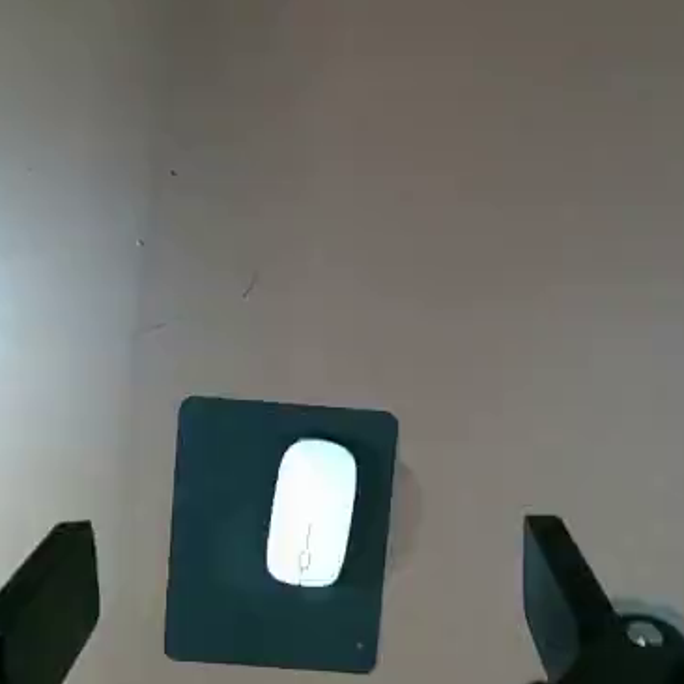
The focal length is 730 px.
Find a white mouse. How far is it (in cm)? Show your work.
Position in the image: (318, 470)
Edges: (300, 586), (324, 442)
Size in pixels = sqrt((324 - 300)**2 + (586 - 442)**2) = 146 px
True size ~ 10.8 cm
Distance from the camera = focal length * true size / size in pixels = 730 * 10.8 / 146 = 54.0 cm
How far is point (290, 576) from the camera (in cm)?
52.5
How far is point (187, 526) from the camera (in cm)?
54.6
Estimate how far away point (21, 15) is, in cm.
51.6
